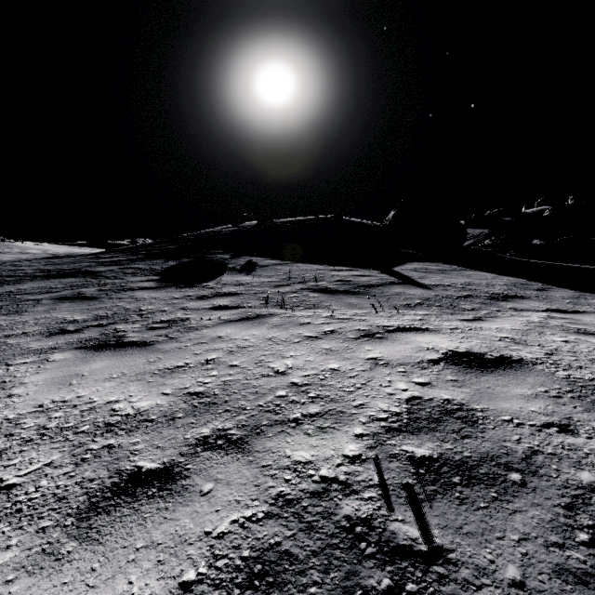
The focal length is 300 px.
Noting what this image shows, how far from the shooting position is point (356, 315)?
440 centimetres

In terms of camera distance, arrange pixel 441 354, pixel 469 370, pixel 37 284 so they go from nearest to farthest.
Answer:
pixel 469 370 < pixel 441 354 < pixel 37 284

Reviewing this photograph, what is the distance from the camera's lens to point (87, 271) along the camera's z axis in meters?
10.4

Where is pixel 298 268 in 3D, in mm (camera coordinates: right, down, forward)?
(43, -904, 9188)

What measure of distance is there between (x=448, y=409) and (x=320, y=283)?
18.3ft

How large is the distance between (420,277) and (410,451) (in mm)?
7181

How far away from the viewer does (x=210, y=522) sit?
44.6 inches

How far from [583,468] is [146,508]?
1.87 metres

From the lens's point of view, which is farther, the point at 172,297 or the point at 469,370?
the point at 172,297

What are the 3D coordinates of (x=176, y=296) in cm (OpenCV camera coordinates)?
(-261, -3, 641)

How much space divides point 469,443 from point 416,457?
0.96 feet

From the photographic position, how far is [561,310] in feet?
16.5

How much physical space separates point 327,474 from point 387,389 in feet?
2.68

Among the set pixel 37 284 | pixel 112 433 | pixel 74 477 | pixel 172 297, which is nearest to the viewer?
pixel 74 477

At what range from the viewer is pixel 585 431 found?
1496 millimetres

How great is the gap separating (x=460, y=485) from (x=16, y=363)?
4.45m

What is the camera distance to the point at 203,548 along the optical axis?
103cm

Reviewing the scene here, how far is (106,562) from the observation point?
1.02 m

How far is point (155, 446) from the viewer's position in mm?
1615

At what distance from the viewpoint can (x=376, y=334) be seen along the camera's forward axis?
308cm

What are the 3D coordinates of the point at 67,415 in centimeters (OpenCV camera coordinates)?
(-159, 81, 205)

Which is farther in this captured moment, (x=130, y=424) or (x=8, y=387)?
(x=8, y=387)

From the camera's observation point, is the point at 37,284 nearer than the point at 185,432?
No
